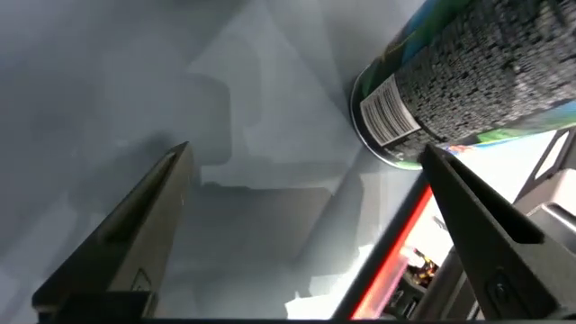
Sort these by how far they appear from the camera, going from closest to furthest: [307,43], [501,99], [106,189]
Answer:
[501,99], [106,189], [307,43]

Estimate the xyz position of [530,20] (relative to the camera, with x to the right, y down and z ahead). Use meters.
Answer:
(0.064, -0.039, 0.077)

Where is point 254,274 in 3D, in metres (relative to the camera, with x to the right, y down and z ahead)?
(-0.016, 0.052, 0.144)

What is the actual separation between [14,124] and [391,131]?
0.182 metres

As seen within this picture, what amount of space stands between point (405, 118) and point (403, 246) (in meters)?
0.071

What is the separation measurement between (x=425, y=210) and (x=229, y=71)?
0.432 feet

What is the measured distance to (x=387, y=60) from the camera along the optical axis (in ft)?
0.433

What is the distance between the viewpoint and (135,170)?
14.7 centimetres

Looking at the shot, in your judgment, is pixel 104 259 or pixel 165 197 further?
pixel 165 197

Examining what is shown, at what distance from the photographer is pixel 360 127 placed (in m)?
0.159

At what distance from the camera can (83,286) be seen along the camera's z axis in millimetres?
66

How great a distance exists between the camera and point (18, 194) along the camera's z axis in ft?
0.452

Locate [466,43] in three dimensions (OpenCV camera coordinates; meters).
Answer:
(0.057, -0.039, 0.092)

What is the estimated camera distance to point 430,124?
0.120m

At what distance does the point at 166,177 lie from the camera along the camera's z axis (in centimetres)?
10.2

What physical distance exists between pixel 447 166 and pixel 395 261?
0.069 m

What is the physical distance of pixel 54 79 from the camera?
149mm

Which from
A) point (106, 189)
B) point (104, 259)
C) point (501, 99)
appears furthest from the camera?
point (106, 189)

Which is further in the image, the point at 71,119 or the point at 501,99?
the point at 71,119

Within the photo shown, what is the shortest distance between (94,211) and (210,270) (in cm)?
6.2

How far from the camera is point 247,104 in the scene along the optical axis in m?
0.159

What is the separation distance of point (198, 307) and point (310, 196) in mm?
76
